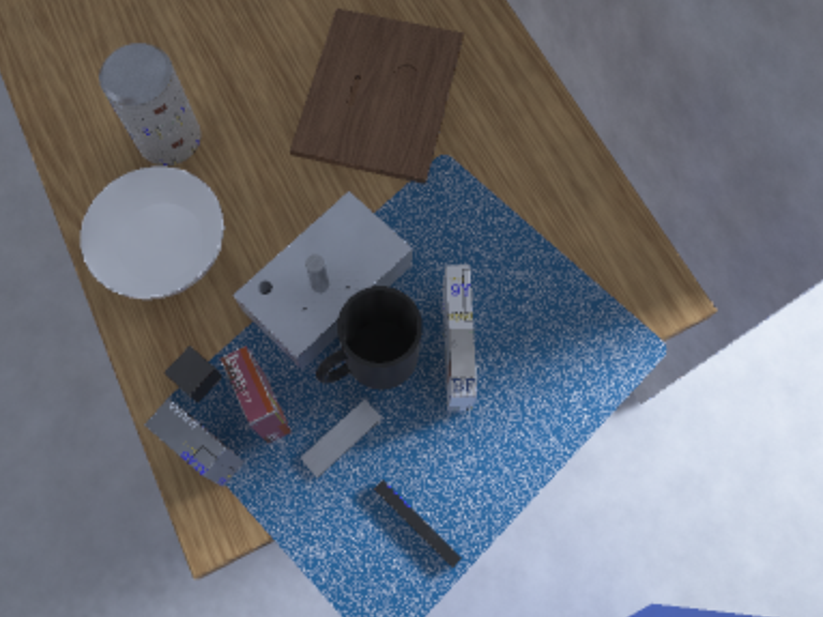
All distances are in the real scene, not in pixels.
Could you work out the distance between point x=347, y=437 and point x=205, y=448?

13 cm.

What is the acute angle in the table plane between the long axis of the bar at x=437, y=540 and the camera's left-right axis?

44°.

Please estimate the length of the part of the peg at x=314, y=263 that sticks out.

5 cm.

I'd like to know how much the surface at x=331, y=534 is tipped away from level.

0°.

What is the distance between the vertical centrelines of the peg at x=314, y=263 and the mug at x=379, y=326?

8 cm.

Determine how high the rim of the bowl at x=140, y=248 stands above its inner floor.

3 cm.

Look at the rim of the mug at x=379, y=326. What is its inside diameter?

6 cm.

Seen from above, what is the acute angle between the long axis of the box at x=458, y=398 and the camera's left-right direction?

89°.

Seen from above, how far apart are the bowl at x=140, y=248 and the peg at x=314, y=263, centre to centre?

17 cm.

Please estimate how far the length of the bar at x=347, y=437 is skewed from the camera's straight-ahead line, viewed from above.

44°.

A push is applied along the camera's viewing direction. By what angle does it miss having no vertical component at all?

72°.

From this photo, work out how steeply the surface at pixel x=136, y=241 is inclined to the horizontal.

0°.

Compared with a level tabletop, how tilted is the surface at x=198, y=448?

1°.

